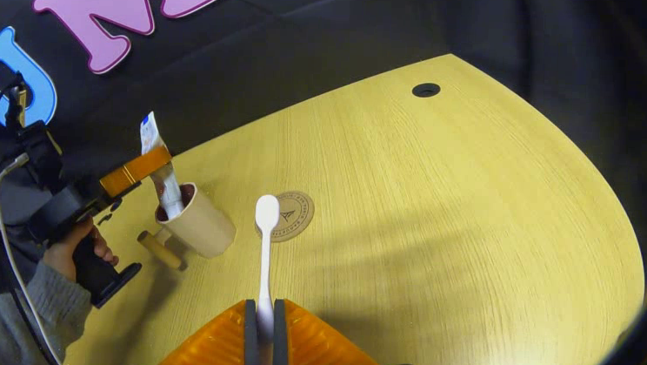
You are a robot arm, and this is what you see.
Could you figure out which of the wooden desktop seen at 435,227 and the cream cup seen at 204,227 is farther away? cream cup
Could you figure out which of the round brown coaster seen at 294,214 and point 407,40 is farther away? point 407,40
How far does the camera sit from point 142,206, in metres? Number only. 0.53
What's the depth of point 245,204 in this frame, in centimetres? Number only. 43
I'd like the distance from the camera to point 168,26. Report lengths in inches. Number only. 15
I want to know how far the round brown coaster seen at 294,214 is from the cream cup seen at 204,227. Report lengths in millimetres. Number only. 122
